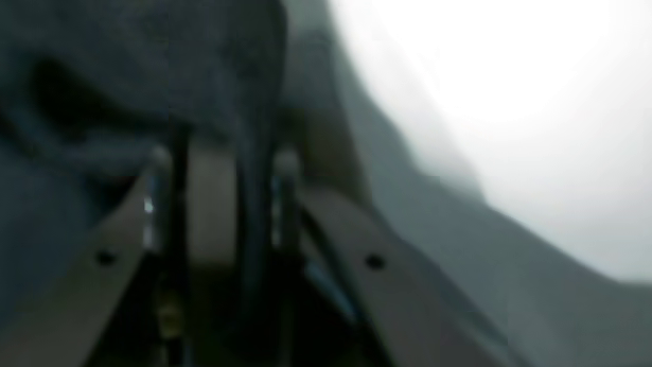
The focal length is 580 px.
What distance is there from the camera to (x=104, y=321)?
6.8 cm

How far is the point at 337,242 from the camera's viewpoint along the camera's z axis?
0.290 feet

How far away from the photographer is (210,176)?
98mm

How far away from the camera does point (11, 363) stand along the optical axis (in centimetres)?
6.0

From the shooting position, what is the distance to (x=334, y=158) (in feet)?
0.42
